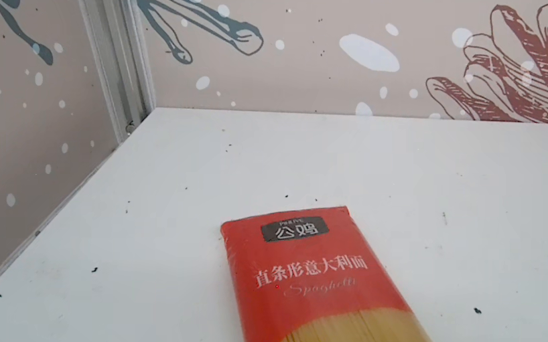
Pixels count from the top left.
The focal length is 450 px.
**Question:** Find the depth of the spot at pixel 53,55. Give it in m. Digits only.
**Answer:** 0.436

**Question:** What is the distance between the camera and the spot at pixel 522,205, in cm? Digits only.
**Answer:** 32.8

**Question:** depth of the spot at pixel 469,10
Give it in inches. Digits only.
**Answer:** 17.0

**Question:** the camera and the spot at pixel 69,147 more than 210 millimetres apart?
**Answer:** yes

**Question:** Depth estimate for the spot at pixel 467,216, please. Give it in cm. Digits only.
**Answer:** 32.3

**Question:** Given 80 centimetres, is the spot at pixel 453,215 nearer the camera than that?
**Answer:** yes

